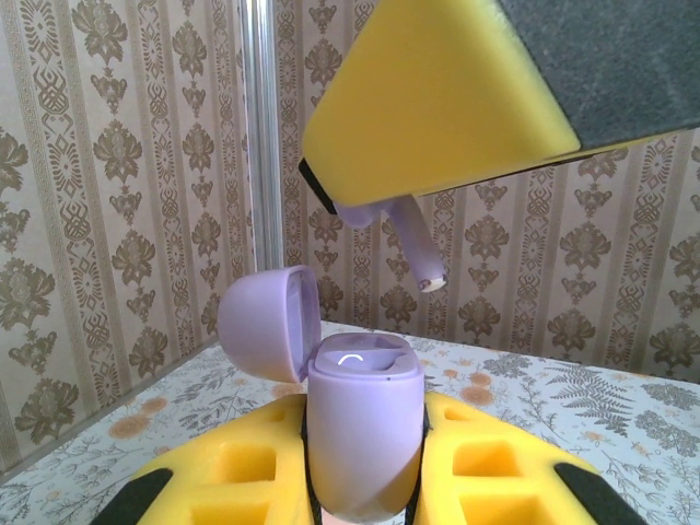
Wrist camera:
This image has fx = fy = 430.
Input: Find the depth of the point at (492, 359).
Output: I'd say 621 millimetres.
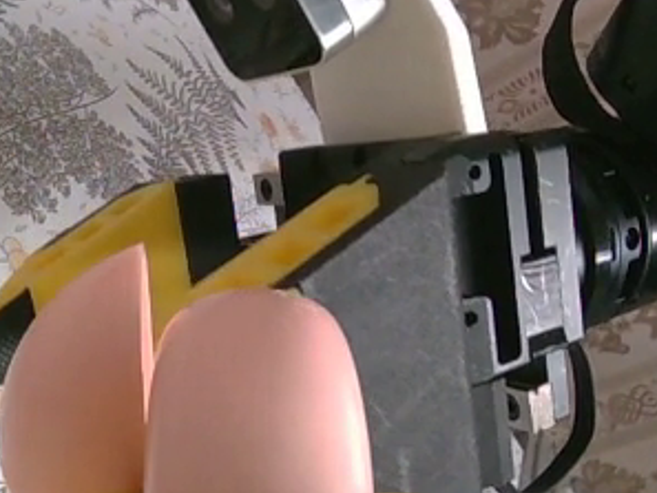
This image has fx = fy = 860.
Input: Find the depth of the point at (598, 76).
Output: I'd say 224 millimetres.
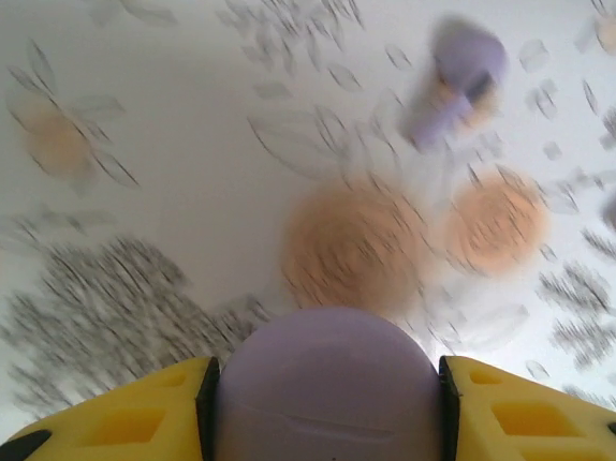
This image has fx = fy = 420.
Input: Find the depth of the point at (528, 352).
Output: I'd say 126 millimetres.
